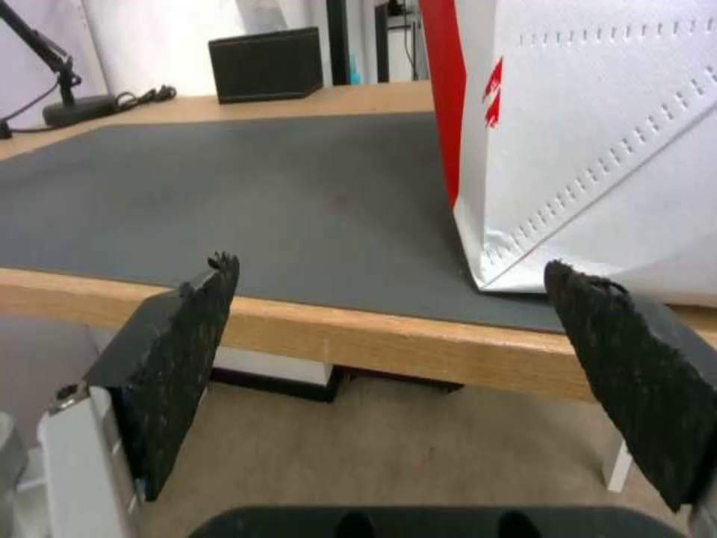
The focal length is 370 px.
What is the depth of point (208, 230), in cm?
31.0
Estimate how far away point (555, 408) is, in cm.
110.7
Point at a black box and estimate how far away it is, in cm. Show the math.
Location: (266, 63)
Edge pixels: (213, 74), (321, 60)
Apparent size = sqrt((321 - 213)**2 + (74 - 60)**2) = 109 px
True size ~ 22.7 cm
Depth = focal length * true size / apparent size = 370 * 22.7 / 109 = 77.1 cm
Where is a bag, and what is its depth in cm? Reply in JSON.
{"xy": [590, 143], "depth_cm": 18.0}
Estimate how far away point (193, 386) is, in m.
0.09
